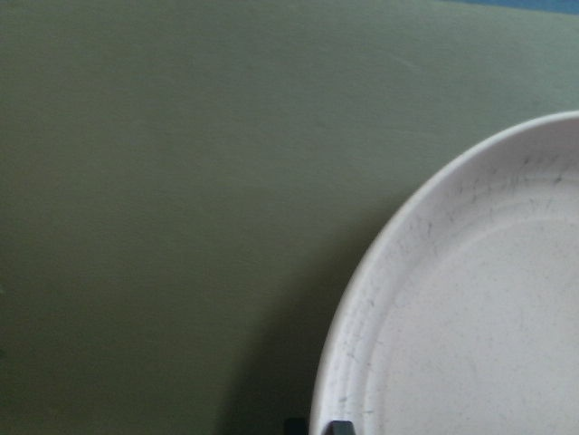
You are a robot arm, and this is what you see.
The pink plate at (470,298) — depth? No need to be exact. Answer "None" if you can't see it.
Answer:
16 centimetres
Which has the larger depth value, the point at (339,335) or the point at (519,26)?
Answer:
the point at (519,26)
